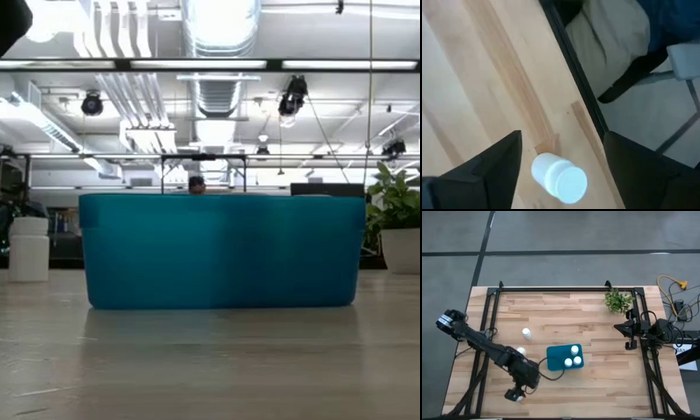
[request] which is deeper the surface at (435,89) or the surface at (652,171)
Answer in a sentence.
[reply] Comparing how far the surface at (435,89) and the surface at (652,171) are from the camera, the farther is the surface at (435,89).
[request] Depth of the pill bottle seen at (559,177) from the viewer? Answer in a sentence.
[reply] From the viewpoint of this photo, the pill bottle seen at (559,177) is 177 mm away.
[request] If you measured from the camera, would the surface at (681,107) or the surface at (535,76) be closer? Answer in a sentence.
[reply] Measured from the camera, the closer of the surface at (681,107) and the surface at (535,76) is the surface at (535,76).
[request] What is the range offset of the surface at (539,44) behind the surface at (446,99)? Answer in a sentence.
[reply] From the camera, the surface at (539,44) is more distant than the surface at (446,99) by 56 mm.
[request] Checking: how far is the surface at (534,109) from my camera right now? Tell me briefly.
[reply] The surface at (534,109) is at a depth of 242 mm.
